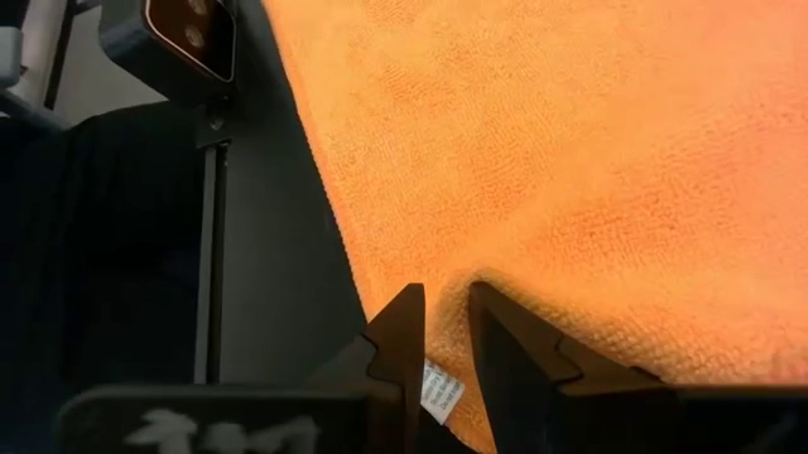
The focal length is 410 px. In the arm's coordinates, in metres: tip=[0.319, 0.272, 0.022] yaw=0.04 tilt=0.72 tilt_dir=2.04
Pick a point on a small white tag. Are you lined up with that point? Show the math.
Small white tag: at (437, 391)
Going straight down, the gripper lands at: (448, 300)
Gap right in the image ≈ -0.005 m
Gap up in the image ≈ -0.024 m
Image right, in the arm's axes = (cos(yaw), sin(yaw)) = (cos(0.04), sin(0.04)) = (0.999, 0.040)
Image up, in the arm's axes = (-sin(yaw), cos(yaw)) = (-0.040, 0.999)
Move = gap right × image right + gap up × image up = -0.005 × (0.999, 0.040) + (-0.024) × (-0.040, 0.999) = (-0.004, -0.024) m
Goal = tip + move = (0.319, 0.272) + (-0.004, -0.024) = (0.315, 0.248) m
Distance to move = √((-0.004)² + (-0.024)²) = 0.024 m
Lined up (within 0.02 m)? 0.024 ≥ 0.02, so no
